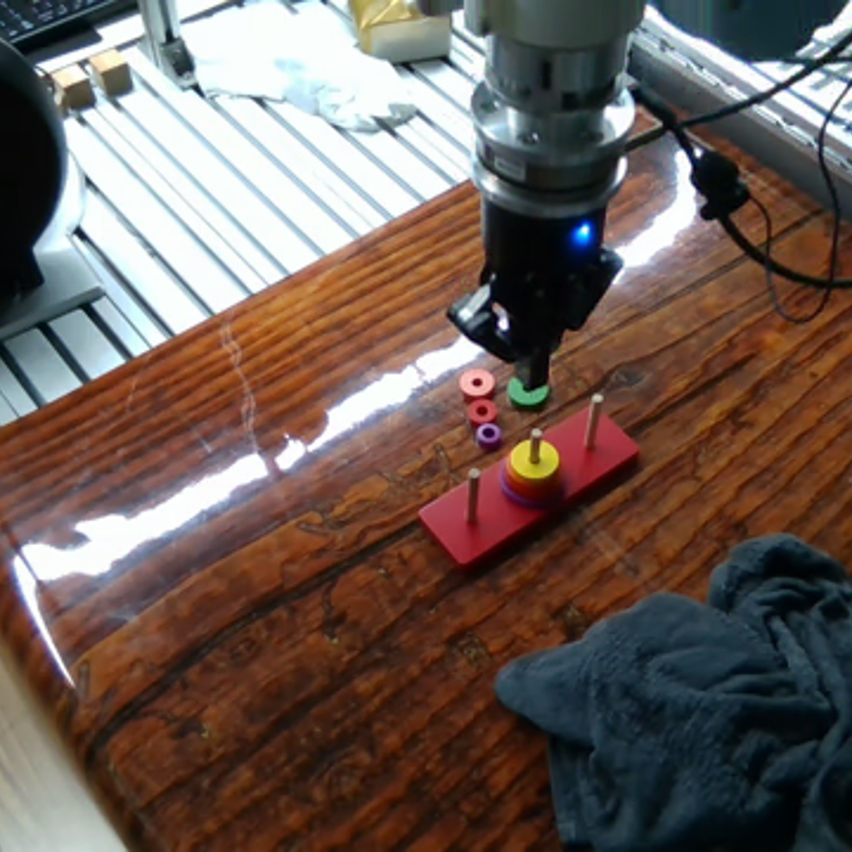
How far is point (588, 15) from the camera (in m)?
0.523
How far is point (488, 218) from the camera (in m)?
0.635
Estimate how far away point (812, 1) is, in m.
0.426
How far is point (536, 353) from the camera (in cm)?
71.4
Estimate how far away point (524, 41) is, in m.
0.545
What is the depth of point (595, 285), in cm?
70.9
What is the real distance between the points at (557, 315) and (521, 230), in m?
0.091
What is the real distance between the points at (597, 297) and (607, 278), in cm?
1.4
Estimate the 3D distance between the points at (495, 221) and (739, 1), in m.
0.241
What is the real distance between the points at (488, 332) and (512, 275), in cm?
4.0
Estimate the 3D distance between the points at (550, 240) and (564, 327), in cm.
11.3
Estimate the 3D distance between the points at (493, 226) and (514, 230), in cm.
1.7
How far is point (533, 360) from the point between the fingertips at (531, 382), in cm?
3.3
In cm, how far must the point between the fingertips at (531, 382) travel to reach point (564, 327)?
5.0
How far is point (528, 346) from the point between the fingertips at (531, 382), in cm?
5.3
